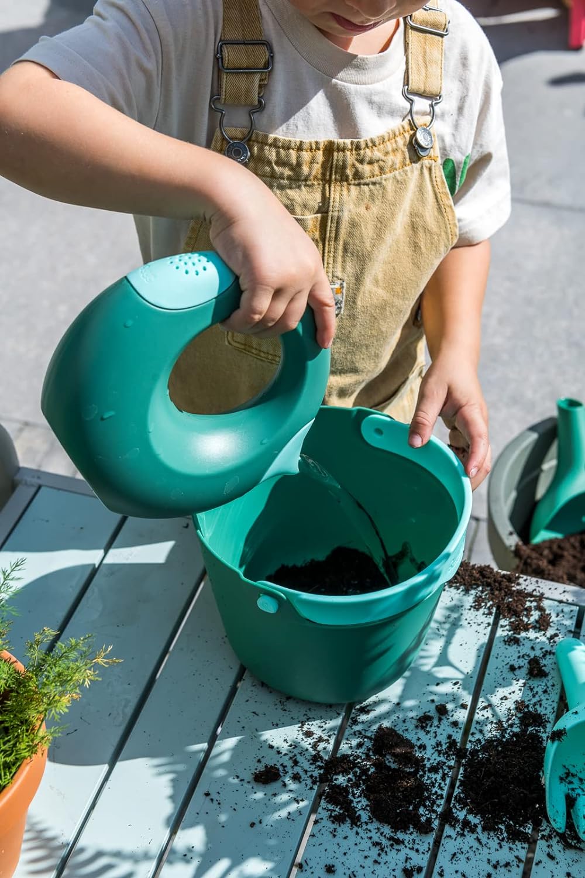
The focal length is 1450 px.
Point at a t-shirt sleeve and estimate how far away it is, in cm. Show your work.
Pixel: (483, 160)
Edges: (478, 28), (478, 242)
Apparent span = 242 − 28 = 214 px
True span ≈ 19.0 cm
Depth = focal length × true span ÷ apparent span = 1450 × 19.0 ÷ 214 = 128.7 cm
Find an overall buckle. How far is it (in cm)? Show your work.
Pixel: (244, 43)
Edges: (216, 54), (273, 57)
Apparent span = √((273 − 216)² + (57 − 54)²) = 57 px
True span ≈ 4.5 cm
Depth = focal length × true span ÷ apparent span = 1450 × 4.5 ÷ 57 = 114.5 cm
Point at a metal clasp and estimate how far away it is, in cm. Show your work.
Pixel: (422, 130)
Edges: (418, 93), (425, 157)
Apparent span = √((425 − 418)² + (157 − 93)²) = 64 px
True span ≈ 5.3 cm
Depth = focal length × true span ÷ apparent span = 1450 × 5.3 ÷ 64 = 120.1 cm
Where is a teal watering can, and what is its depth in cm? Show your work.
Pixel: (144, 412)
Edges: (54, 355), (304, 436)
Apparent span = √((304 − 54)² + (436 − 355)²) = 263 px
True span ≈ 17.8 cm
Depth = focal length × true span ÷ apparent span = 1450 × 17.8 ÷ 263 = 98.1 cm
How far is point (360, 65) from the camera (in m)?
1.16
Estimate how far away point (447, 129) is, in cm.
122.8
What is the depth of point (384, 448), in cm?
121.4
